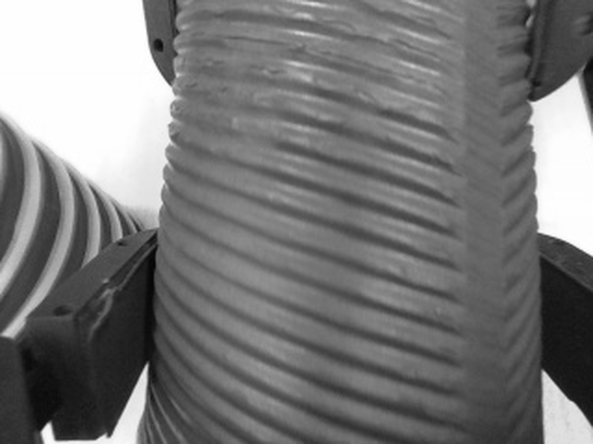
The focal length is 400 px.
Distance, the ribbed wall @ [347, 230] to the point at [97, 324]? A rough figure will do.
approx 42 mm

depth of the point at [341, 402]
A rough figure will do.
About 54 mm.

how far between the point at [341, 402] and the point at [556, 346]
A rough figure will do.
It comes to 44 mm.

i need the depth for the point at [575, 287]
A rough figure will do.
Somewhere near 67 mm.

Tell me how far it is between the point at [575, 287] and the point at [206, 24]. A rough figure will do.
Best guess: 73 mm.

